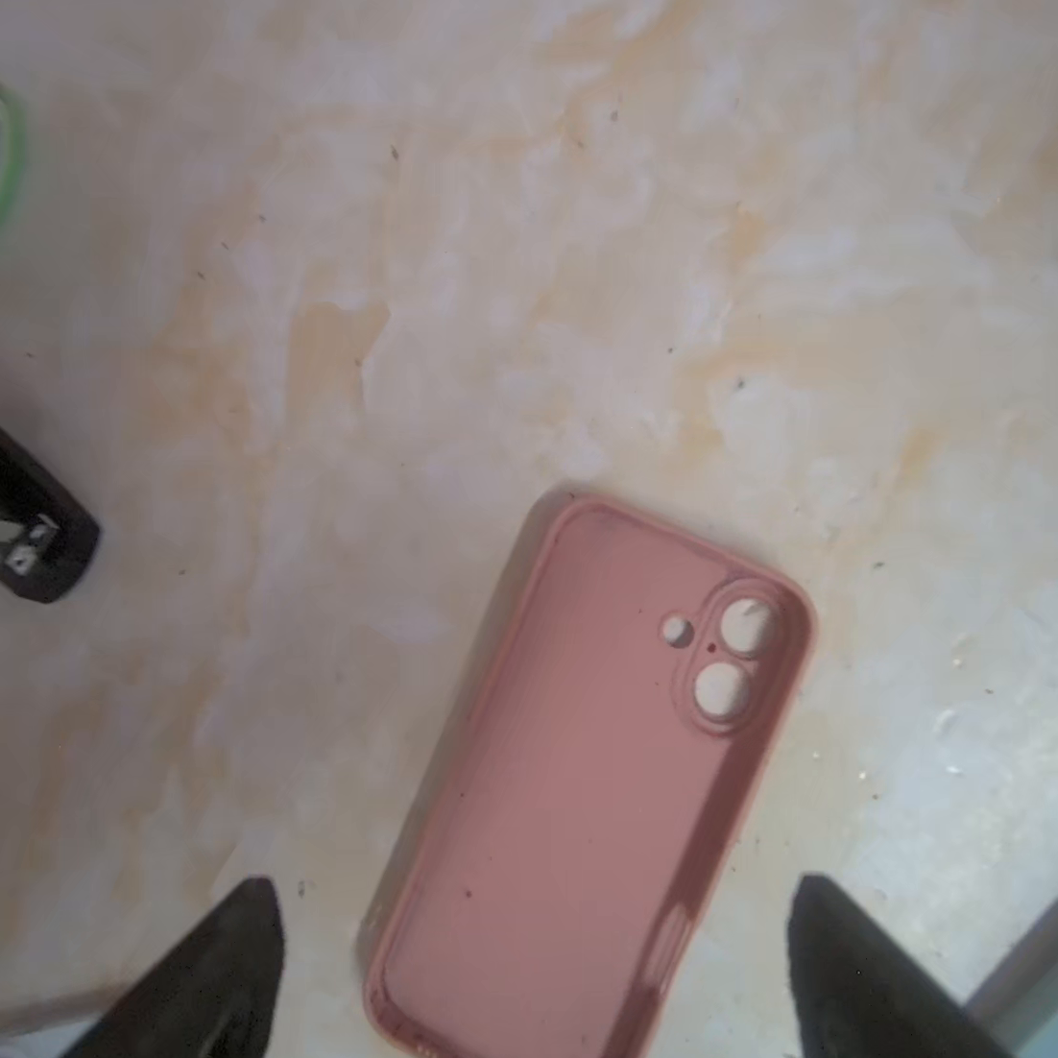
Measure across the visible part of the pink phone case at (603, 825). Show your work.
Physical size ≈ 7.8 cm
Endpoints: (451, 761), (718, 873)
Size in the image = √((718 − 451)² + (873 − 761)²) = 290 px
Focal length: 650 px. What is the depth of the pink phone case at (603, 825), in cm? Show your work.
Depth = focal length × physical size / size in the image = 650 × 7.8 / 290 = 17.5 cm
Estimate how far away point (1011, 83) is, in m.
0.174
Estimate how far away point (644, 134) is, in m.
0.185
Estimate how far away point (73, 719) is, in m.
0.198
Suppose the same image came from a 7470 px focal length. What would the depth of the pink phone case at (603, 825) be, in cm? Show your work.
Depth = focal length × physical size / size in the image = 7470 × 7.8 / 290 = 200.9 cm
